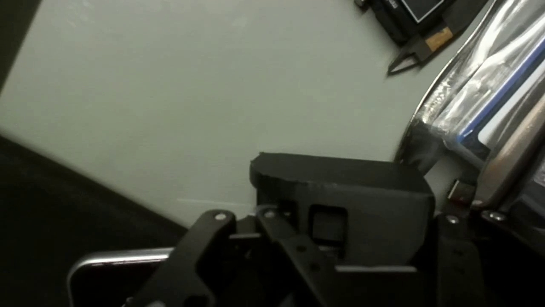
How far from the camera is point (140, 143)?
0.176 metres

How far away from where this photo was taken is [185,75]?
0.166 meters

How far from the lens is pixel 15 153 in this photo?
16.4cm

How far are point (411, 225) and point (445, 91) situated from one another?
78mm

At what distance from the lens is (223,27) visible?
0.525 feet

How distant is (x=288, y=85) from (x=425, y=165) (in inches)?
3.31

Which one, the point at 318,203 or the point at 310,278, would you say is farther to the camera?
the point at 318,203

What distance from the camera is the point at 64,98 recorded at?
6.59 inches

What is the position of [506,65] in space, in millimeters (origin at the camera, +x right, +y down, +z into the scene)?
(105, -40, 140)

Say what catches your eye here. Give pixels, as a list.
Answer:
- clear plastic package [502, 77]

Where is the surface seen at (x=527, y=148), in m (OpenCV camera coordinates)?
(0.105, -0.003, 0.130)

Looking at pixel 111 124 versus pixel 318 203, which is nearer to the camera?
pixel 318 203

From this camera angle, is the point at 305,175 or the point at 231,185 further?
the point at 231,185

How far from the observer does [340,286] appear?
78 mm

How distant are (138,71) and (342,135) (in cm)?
11.6

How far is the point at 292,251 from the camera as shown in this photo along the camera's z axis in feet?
0.312

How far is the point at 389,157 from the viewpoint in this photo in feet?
0.592

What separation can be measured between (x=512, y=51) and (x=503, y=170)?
2.13 inches
